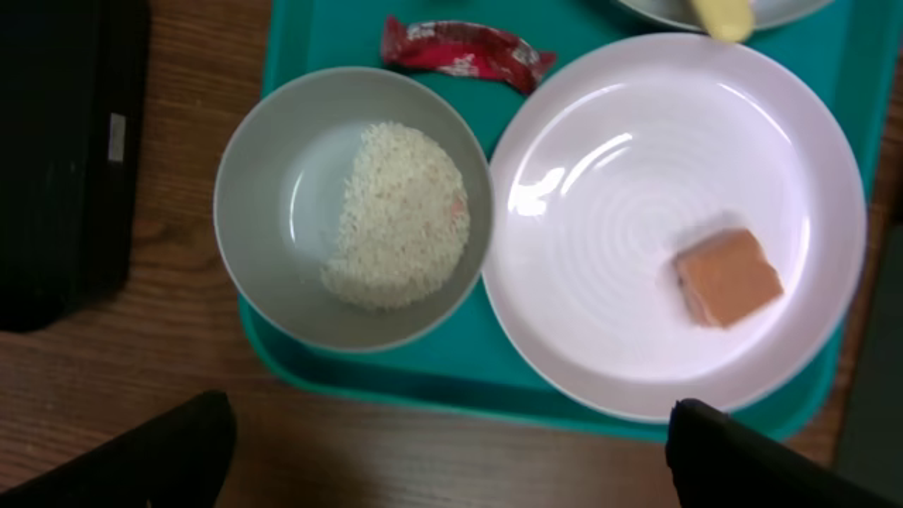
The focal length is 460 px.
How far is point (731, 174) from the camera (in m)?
0.234
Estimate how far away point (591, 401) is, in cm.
22.4
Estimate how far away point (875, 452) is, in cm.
23.2
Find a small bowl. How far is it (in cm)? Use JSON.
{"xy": [297, 138], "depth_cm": 21.9}
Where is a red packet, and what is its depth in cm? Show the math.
Pixel: (459, 48)
Edge pixels: (384, 34), (547, 68)
Apparent span = sqrt((547 - 384)^2 + (68 - 34)^2) = 167 px
Physical span ≈ 8.1 cm
Depth = focal length * physical span / apparent span = 460 * 8.1 / 167 = 22.3 cm
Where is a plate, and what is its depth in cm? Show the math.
Pixel: (675, 143)
Edge pixels: (663, 421), (689, 34)
Apparent span = sqrt((689 - 663)^2 + (421 - 34)^2) = 388 px
Physical span ≈ 18.6 cm
Depth = focal length * physical span / apparent span = 460 * 18.6 / 388 = 22.1 cm
